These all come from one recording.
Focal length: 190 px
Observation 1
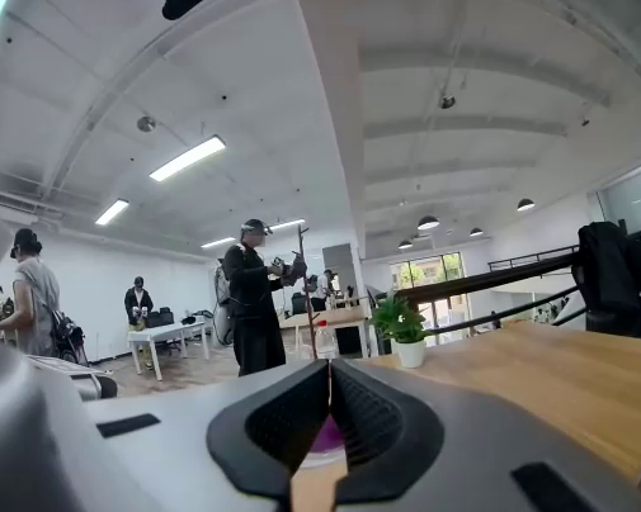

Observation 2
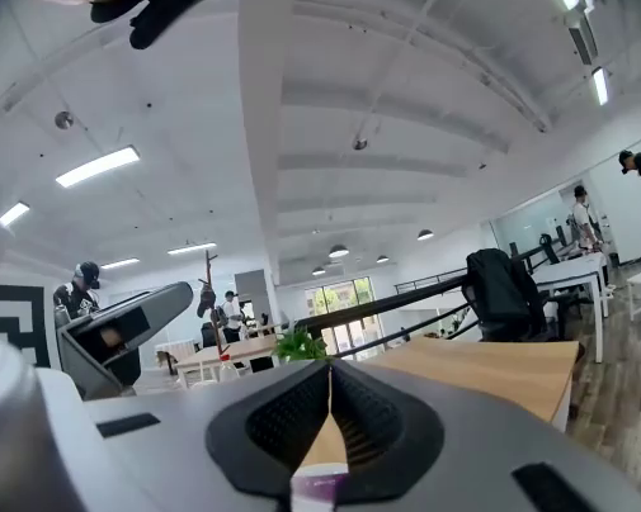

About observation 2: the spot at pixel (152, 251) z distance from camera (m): 4.86
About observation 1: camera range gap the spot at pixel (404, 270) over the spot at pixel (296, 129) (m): 3.02
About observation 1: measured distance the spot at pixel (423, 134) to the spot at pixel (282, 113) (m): 2.67
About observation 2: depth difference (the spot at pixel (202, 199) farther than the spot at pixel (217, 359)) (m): 2.47
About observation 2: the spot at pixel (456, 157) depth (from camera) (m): 4.01
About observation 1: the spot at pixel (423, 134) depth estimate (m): 3.18
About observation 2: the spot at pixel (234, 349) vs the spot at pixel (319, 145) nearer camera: spot at pixel (234, 349)
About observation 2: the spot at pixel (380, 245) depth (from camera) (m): 7.38
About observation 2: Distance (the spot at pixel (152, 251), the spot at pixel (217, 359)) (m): 5.53
